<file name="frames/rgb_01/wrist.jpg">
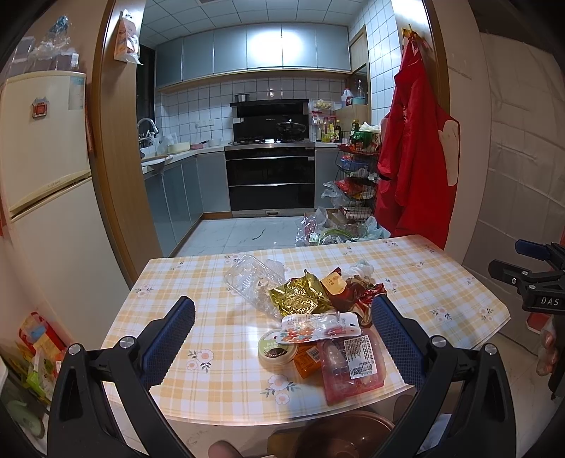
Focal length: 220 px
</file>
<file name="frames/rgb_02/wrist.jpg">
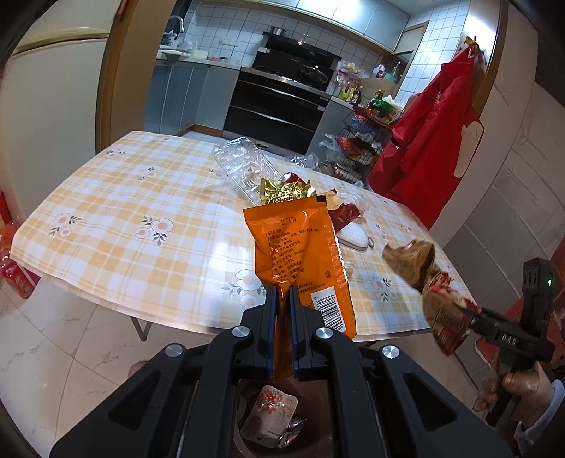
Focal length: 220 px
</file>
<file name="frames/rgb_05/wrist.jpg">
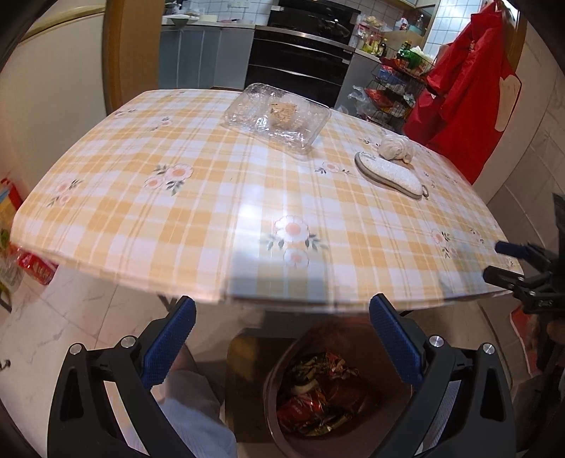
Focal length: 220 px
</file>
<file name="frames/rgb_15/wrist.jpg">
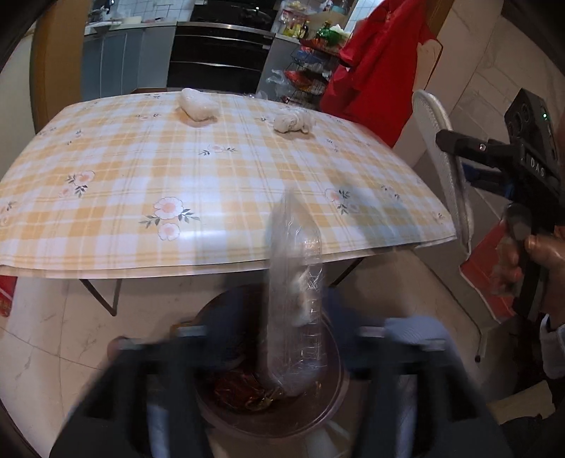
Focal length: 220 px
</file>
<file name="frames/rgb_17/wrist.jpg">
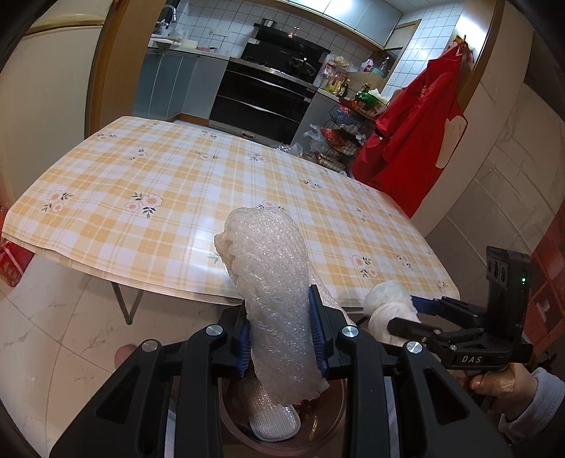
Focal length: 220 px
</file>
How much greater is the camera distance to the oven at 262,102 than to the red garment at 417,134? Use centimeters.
112.8 cm.

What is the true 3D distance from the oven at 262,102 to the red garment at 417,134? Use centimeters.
161.6 cm.

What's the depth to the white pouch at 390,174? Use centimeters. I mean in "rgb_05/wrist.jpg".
35.0 cm.

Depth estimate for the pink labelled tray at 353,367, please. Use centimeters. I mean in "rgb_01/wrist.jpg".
32.0 cm.

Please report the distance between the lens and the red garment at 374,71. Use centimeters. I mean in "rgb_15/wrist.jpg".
59.5 cm.

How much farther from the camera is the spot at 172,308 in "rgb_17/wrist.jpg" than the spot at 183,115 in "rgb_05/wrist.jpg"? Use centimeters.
29.1 cm.

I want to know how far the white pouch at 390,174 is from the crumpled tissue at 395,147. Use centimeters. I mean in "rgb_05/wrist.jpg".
11.2 cm.

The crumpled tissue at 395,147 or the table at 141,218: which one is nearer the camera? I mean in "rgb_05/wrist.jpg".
The table.

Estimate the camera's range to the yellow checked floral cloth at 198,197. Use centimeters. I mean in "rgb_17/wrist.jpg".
38.1 cm.

